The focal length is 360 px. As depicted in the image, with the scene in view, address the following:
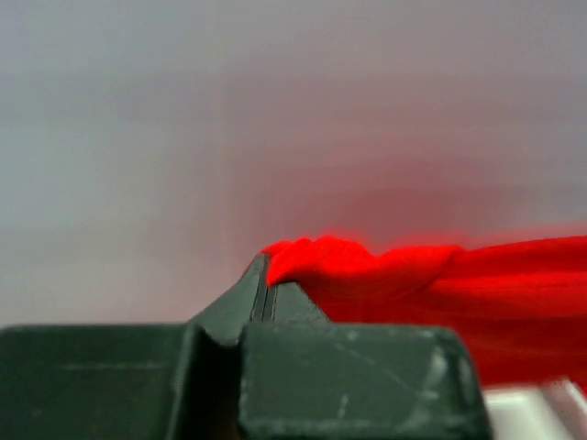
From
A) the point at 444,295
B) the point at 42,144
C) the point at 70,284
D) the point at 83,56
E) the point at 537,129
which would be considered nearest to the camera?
the point at 444,295

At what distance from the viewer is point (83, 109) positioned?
37.8 cm

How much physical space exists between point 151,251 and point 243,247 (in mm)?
126

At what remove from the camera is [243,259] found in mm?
523

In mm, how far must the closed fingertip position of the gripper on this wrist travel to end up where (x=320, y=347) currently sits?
116

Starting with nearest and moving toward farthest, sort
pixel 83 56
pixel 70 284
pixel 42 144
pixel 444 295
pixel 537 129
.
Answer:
pixel 444 295
pixel 83 56
pixel 42 144
pixel 537 129
pixel 70 284

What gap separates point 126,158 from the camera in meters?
0.414

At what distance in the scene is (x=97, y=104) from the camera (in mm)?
377

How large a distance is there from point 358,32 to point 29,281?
535 millimetres

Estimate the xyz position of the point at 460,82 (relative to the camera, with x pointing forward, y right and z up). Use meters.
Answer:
(0.406, 0.198, 0.161)

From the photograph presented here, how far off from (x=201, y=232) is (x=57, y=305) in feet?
0.855

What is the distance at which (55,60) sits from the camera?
350mm

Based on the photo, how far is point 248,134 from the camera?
0.414 m

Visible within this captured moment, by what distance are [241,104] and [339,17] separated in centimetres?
13.2

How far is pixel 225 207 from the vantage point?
46.7 centimetres

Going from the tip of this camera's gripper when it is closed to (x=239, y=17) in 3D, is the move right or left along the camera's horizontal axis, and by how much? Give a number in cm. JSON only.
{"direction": "left", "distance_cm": 4.0}

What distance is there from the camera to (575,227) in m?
0.558

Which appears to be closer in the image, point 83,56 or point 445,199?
point 83,56

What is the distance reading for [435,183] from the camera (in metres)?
0.481

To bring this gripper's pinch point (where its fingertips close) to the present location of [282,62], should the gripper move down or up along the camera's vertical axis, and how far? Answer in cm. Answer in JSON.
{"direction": "up", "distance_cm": 18.5}

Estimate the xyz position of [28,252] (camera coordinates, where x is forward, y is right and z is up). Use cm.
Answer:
(47.4, -34.3, -3.9)

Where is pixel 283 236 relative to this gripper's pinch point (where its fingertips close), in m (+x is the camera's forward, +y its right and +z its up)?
(0.355, 0.002, -0.001)

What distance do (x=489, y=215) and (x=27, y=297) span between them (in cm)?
68.5

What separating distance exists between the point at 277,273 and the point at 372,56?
34.0 centimetres

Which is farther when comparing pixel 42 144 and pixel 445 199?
pixel 445 199

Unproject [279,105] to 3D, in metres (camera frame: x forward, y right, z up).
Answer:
(0.400, -0.008, 0.131)

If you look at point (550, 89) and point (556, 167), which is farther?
point (556, 167)
